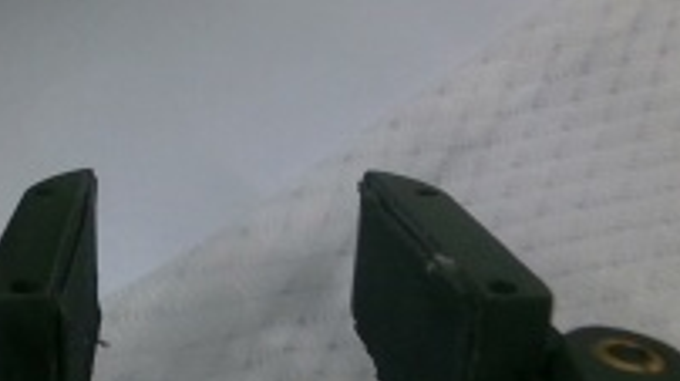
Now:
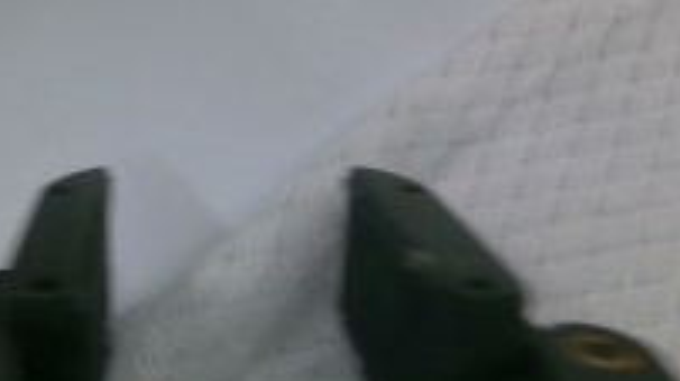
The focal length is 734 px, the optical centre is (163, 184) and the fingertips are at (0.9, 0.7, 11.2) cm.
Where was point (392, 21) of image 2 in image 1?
[401, 47]
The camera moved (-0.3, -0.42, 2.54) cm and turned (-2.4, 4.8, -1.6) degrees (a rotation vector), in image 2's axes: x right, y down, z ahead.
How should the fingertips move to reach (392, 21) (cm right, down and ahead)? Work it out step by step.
In image 1: (401, 47)
Lens distortion: small
With the camera's turn undone = (401, 47) rotated by (2.4, -4.8, 1.6) degrees = (340, 24)
Shift in x = 340 - 392 = -52 px
Pixels from centre = 340 - 163 = 177 px
Depth = (focal length * move right - pixels from centre * move ahead) / shift = (734 * (-0.3) - 177 * 2.54) / (-52) = (-220.2 - 449.58) / (-52) = -669.78 / (-52) = 12.9 cm
Right of the camera = (x - centre x) * depth / focal length = (392 - 163) * 12.9 / 734 = 4.0 cm
Down from the camera = (y - centre y) * depth / focal length = (21 - 184) * 12.9 / 734 = -2.9 cm
Offset = (right, down, depth) - fingertips = (4.0, -2.9, 12.9) - (0.9, 0.7, 11.2) = (3.1, -3.6, 1.7) cm
If I closed now, would that point be between the fingertips? no
